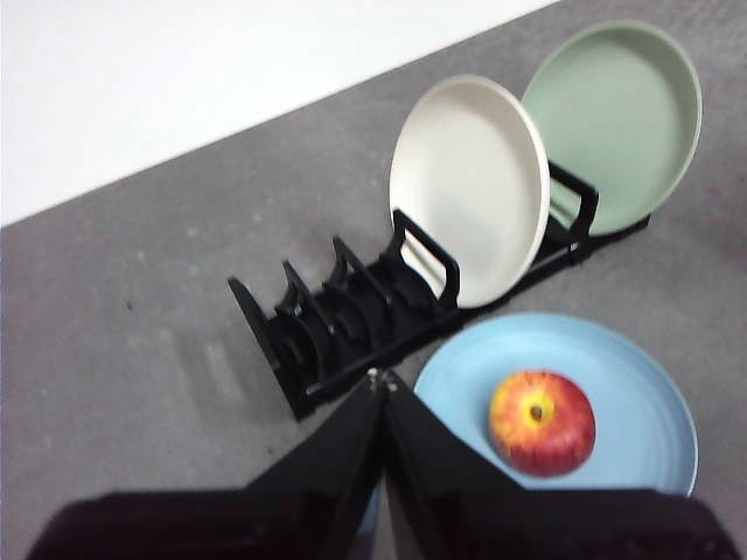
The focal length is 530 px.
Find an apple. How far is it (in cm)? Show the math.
Position in the image: (543, 426)
Endpoints: (489, 422), (594, 422)
Size in the image = 594 - 489 = 105 px
Real size ~ 7.3 cm
Depth = focal length * real size / size in the image = 530 * 7.3 / 105 = 36.8 cm
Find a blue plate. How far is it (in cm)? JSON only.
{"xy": [647, 442], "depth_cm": 38.1}
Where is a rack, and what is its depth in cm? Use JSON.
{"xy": [375, 312], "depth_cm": 49.8}
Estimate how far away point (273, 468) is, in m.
0.09
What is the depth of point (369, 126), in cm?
76.2
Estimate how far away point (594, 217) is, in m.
0.49
